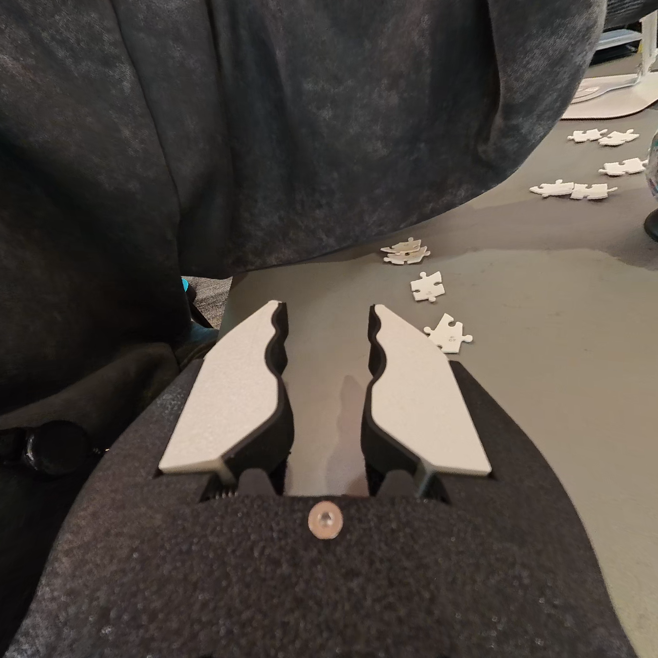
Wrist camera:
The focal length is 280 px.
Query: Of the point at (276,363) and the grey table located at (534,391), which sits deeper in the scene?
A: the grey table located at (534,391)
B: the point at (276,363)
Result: A: the grey table located at (534,391)
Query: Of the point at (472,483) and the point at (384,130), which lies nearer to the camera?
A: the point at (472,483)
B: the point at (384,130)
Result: A: the point at (472,483)
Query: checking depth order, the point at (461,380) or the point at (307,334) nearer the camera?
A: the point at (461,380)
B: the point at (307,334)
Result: A: the point at (461,380)
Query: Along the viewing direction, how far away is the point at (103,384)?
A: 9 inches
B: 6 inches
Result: A: 9 inches
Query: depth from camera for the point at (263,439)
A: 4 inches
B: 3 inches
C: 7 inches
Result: B: 3 inches
